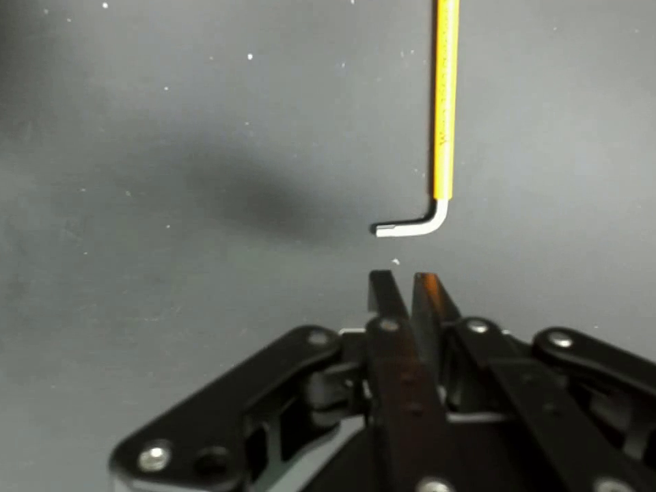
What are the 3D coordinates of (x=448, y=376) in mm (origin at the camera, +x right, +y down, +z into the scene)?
(32, 35, 135)

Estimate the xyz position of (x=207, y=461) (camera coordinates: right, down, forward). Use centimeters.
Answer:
(-2.1, 3.7, 8.5)

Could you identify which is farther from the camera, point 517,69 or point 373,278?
point 517,69

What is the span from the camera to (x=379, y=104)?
0.216 m

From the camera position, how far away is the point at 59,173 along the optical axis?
211mm

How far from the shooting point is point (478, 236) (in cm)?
24.7

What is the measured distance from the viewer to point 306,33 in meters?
0.201

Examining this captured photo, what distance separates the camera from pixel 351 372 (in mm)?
121

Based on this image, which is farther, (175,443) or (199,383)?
(199,383)

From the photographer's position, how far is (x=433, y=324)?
0.471 feet

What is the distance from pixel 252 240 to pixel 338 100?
0.245 ft

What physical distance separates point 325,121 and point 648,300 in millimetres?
202

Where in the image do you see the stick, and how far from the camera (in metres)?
[445, 102], 0.218 metres

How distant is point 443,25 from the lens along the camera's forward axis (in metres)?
0.206

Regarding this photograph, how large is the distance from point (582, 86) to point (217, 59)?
15.8cm

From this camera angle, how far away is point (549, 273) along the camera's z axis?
0.856ft

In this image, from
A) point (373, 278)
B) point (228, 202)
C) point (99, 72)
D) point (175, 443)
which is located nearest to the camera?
point (175, 443)

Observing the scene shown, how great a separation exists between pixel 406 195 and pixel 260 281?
0.081 m
